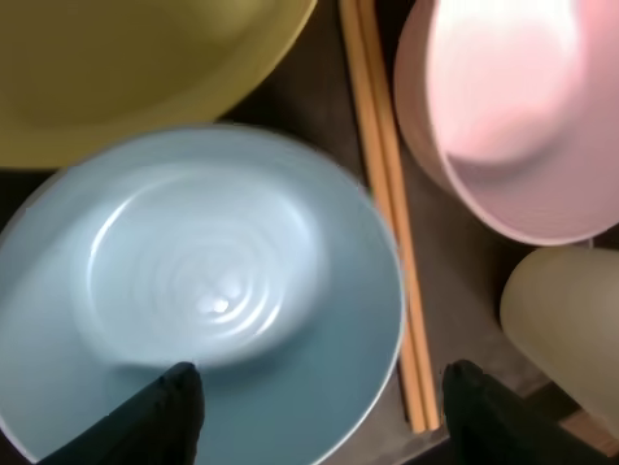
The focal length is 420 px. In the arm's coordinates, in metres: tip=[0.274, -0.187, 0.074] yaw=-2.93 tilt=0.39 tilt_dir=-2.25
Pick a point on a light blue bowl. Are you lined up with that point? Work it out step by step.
Light blue bowl: pixel (188, 286)
Going straight down, the gripper lands at: (256, 276)
Gap right in the image ≈ -0.027 m
Gap up in the image ≈ -0.002 m
Image right, in the arm's axes = (cos(yaw), sin(yaw)) = (cos(-2.93), sin(-2.93)) = (-0.978, -0.210)
Image up, in the arm's axes = (-sin(yaw), cos(yaw)) = (0.210, -0.978)
Move = gap right × image right + gap up × image up = -0.027 × (-0.978, -0.210) + (-0.002) × (0.210, -0.978) = (0.026, 0.008) m
Goal = tip + move = (0.274, -0.187) + (0.026, 0.008) = (0.300, -0.179) m
Length of the move = √(0.026² + 0.008²) = 0.027 m
Lined up (within 0.02 m)? 0.027 ≥ 0.02, so no
